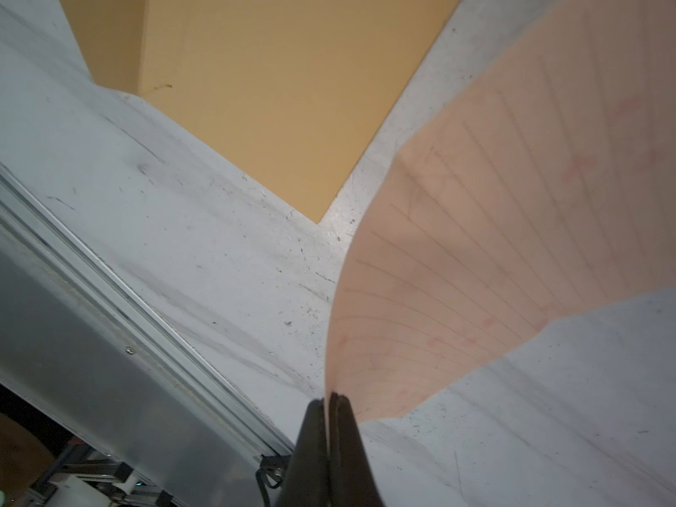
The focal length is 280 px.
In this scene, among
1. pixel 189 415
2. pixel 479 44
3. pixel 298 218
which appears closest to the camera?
pixel 479 44

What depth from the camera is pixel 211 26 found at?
0.369 feet

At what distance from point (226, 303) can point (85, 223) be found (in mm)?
107

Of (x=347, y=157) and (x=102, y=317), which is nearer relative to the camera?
(x=347, y=157)

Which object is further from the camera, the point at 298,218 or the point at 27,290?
the point at 27,290

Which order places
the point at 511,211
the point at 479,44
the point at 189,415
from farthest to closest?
the point at 189,415 > the point at 511,211 > the point at 479,44

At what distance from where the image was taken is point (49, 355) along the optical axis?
315 mm

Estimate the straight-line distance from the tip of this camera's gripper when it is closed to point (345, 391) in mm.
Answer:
21

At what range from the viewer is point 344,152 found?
127 millimetres

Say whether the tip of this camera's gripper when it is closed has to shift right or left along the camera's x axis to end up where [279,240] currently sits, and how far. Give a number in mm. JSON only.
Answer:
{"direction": "left", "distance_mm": 31}

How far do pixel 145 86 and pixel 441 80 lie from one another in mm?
132

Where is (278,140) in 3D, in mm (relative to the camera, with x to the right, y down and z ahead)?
(-28, -49, 131)

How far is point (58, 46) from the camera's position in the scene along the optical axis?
0.129 metres

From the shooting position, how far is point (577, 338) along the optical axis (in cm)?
15.1

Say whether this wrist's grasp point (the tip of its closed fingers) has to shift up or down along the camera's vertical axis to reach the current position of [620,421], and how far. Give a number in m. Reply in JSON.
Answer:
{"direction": "down", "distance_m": 0.043}

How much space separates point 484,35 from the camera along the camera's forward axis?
0.320ft

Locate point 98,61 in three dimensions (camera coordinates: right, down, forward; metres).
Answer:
(-0.112, -0.084, 0.129)

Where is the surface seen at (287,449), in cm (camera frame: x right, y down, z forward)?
(-5.4, 19.4, 30.1)

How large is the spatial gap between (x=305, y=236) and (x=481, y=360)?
124mm

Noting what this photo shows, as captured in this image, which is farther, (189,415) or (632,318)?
(189,415)

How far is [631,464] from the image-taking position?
7.55 inches

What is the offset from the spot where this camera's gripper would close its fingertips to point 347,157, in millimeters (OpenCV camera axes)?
(6, -91, 33)

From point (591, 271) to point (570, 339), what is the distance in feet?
0.139

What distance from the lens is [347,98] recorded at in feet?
0.380

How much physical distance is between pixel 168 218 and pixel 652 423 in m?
0.306

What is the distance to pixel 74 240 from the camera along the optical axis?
0.655 ft

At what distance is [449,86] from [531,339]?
0.426 ft
